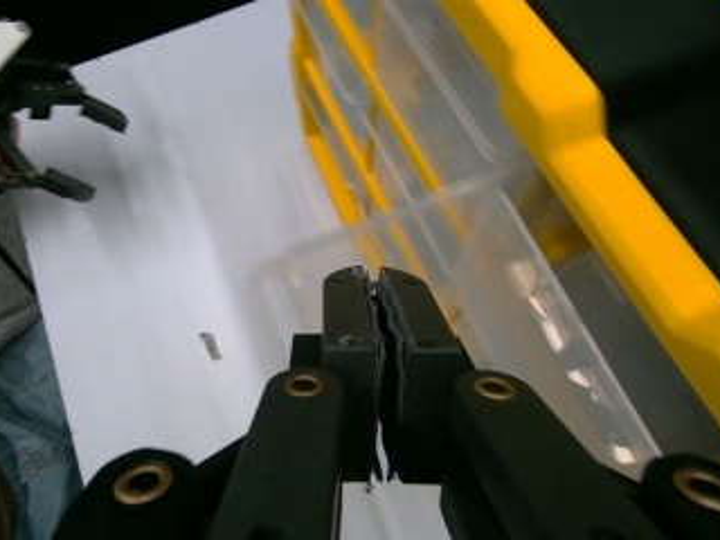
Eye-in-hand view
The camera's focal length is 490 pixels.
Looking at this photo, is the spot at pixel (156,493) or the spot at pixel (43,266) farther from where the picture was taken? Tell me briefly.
My answer is the spot at pixel (43,266).
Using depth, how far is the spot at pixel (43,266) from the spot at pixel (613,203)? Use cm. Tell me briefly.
Roughly 49 centimetres.
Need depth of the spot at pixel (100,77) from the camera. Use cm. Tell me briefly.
The depth is 55 centimetres.
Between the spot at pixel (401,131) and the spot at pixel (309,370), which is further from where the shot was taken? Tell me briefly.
Farther: the spot at pixel (401,131)
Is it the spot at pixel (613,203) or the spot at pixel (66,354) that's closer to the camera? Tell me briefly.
It looks like the spot at pixel (613,203) is nearer.
